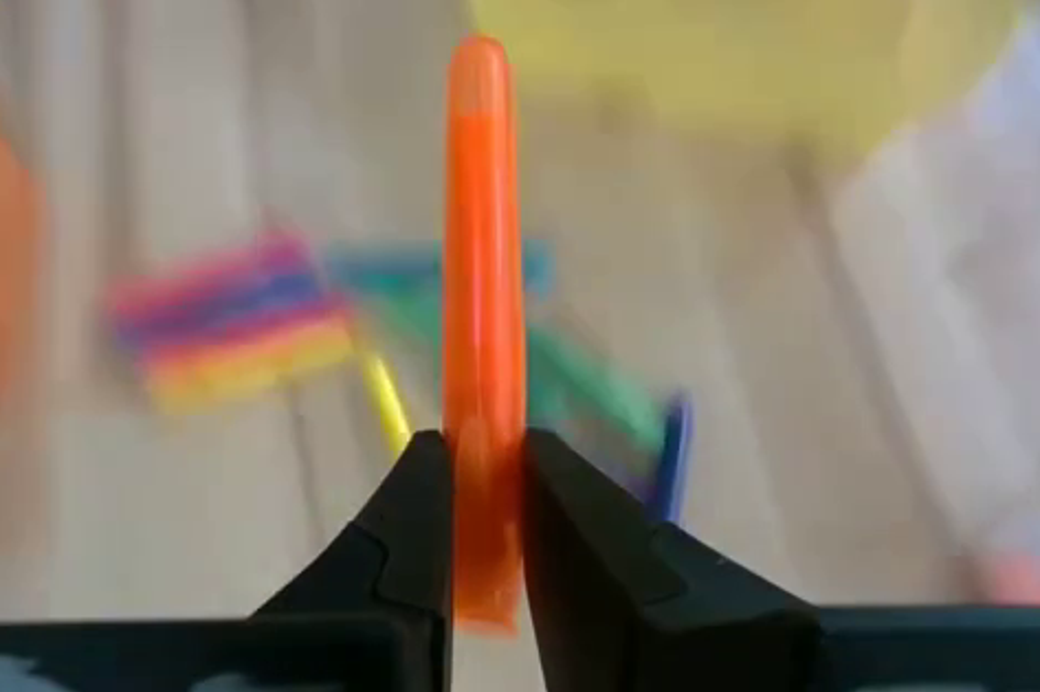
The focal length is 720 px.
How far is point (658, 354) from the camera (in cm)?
26.5
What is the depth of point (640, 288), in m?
0.272
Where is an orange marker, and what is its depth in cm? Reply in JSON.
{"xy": [482, 222], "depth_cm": 10.2}
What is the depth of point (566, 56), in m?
0.303
